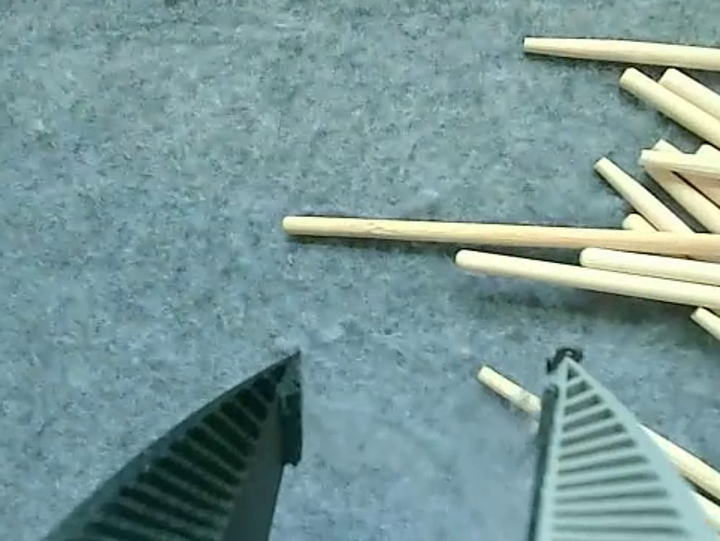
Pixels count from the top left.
Operator: Quick one: depth of the spot at pixel (x=75, y=18)?
Robot: 22.6 cm
Operator: What's the range from the camera to the spot at pixel (x=363, y=468)?
Robot: 20.0 cm
Operator: Distance of the spot at pixel (x=257, y=232) from the lens?
Robot: 21.0 cm
Operator: How far does the spot at pixel (x=38, y=302) lie from the point of view of this shot?
Robot: 22.5 cm
Operator: What's the camera's distance to the spot at pixel (x=659, y=365)?
Robot: 18.5 cm
Operator: How far is the spot at pixel (x=260, y=281) from me, looking through this camera?
Robot: 20.9 cm
Operator: Tell me the distance between the camera and the spot at pixel (x=371, y=419).
Robot: 20.0 cm
